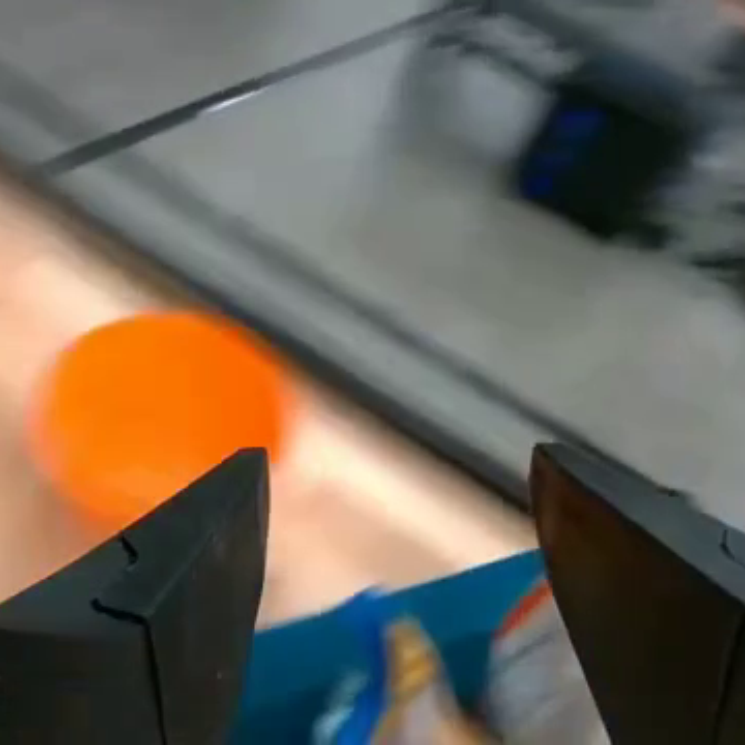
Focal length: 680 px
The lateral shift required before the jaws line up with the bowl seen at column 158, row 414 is 11.7 cm to the left.
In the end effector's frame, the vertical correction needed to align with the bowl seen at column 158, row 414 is 9.7 cm down.
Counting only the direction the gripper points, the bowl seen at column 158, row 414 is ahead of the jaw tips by 24.1 cm.
